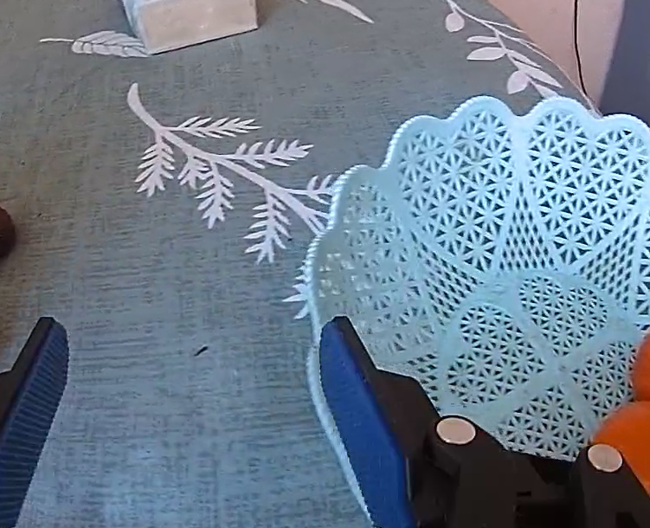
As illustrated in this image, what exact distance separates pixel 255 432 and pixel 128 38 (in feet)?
1.058

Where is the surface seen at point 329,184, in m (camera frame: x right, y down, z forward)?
(0.003, -0.041, 0.276)

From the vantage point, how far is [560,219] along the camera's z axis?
0.785 ft

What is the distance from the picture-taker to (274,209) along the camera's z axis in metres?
0.260

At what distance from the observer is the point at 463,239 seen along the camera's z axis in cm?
23.3

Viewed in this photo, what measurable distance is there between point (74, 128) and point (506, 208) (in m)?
0.251

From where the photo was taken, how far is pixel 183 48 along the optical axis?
0.357 m

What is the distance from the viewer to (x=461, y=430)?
0.277ft

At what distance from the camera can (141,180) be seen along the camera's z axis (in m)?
0.266

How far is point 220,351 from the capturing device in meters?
0.208

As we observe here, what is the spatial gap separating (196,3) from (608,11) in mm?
1423

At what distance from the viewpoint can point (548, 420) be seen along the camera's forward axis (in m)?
0.192

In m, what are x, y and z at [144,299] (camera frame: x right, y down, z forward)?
(-0.077, 0.016, 0.221)

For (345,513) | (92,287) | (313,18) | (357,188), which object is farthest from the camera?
(313,18)

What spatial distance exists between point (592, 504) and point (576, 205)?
0.197 meters

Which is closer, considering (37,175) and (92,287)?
(92,287)

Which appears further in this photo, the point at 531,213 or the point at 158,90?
the point at 158,90

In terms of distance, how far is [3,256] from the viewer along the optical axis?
0.227 meters

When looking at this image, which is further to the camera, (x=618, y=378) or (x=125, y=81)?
(x=125, y=81)

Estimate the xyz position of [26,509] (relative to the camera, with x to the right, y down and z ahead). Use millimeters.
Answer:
(-99, 92, 154)

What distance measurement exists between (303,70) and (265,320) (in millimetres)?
196

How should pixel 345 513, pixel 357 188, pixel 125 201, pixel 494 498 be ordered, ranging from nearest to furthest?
pixel 494 498 → pixel 345 513 → pixel 357 188 → pixel 125 201

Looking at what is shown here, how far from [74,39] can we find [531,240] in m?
0.362
